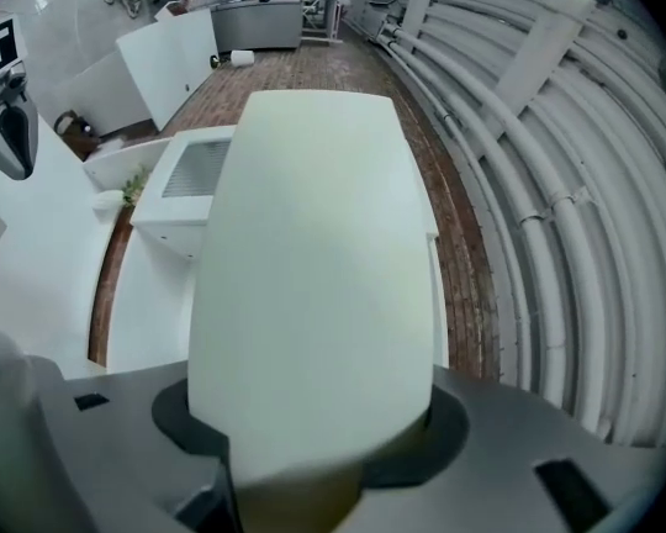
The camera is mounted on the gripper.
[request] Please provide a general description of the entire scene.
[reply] A large, pale, smooth object with a rounded, tapering outline fills the centre of the view, with grey and black gripper parts along the bottom edge. Behind it are white furniture-like surfaces, a white unit with a grey slatted panel, a small green plant and a brown plank-patterned floor. Along the right side, white pipes run beside a pale, ribbed wall that appears curved in the wide-angle view.
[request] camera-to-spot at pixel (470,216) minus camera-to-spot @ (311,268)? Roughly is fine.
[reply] 862 mm
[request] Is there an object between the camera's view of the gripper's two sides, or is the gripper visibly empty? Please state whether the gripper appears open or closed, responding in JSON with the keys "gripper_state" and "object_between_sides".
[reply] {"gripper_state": "open around an object", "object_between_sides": true}
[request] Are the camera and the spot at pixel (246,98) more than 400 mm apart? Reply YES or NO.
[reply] YES
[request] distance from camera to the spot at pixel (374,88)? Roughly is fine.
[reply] 1142 mm
